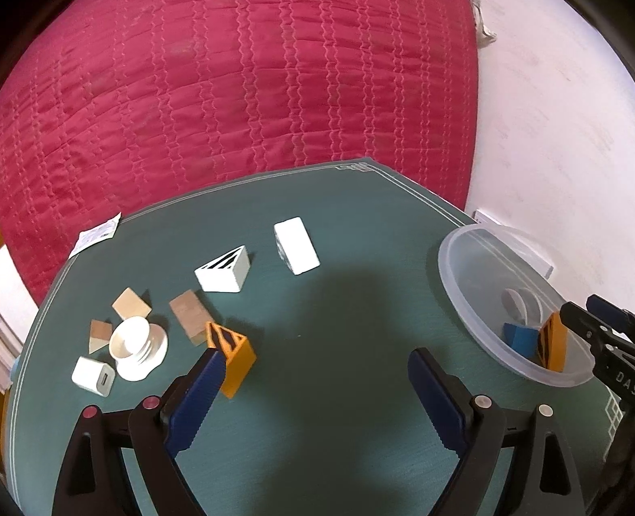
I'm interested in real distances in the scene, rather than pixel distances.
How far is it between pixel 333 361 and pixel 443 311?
0.114m

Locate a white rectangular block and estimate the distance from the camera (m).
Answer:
(297, 246), 0.266 m

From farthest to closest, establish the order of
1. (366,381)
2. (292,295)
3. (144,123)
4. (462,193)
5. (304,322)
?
1. (462,193)
2. (144,123)
3. (292,295)
4. (304,322)
5. (366,381)

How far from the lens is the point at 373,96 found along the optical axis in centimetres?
56.4

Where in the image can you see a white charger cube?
(92, 376)

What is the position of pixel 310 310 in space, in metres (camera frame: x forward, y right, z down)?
(0.222, -0.007, 0.047)

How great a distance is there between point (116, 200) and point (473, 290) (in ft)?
2.395

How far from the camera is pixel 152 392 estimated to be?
0.502 feet

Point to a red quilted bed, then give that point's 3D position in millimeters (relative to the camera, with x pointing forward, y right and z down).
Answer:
[235,97], at (468, -186, -374)

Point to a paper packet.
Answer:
(96, 235)

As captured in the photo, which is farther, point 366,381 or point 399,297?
point 399,297

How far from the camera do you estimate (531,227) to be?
63.1cm

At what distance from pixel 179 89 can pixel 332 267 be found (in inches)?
20.99

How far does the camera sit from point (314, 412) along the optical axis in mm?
146

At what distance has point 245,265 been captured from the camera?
0.261 meters

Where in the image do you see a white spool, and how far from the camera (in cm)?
(135, 347), 16.4 cm

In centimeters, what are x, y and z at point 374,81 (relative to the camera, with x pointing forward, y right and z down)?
(53.9, 15.0, -47.8)

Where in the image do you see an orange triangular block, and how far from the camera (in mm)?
(232, 355), 153 mm

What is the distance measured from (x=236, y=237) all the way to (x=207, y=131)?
1.124 feet

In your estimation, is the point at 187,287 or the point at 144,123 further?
the point at 144,123

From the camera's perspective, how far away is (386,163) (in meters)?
0.683

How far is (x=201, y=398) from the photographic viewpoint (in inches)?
3.00

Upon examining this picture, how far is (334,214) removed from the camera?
365mm
